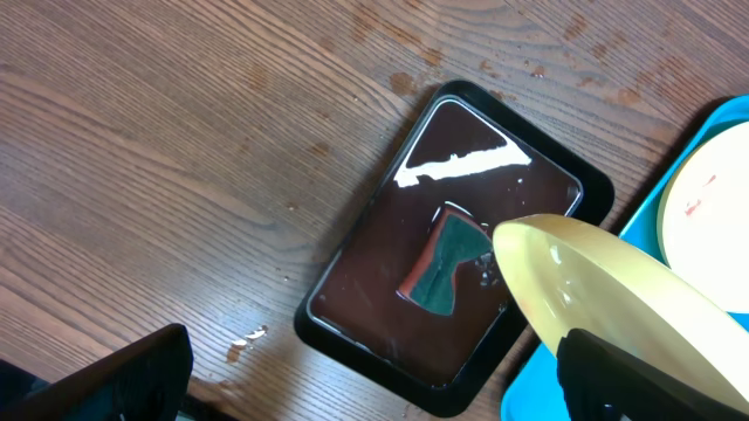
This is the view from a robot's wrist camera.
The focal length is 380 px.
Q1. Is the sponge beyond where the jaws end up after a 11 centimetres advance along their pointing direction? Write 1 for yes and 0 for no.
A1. 1

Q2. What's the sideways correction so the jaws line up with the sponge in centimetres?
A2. right: 6.6 centimetres

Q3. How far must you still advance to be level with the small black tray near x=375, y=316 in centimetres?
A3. 22.2 centimetres

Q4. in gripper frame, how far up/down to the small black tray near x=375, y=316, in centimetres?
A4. down: 18.7 centimetres

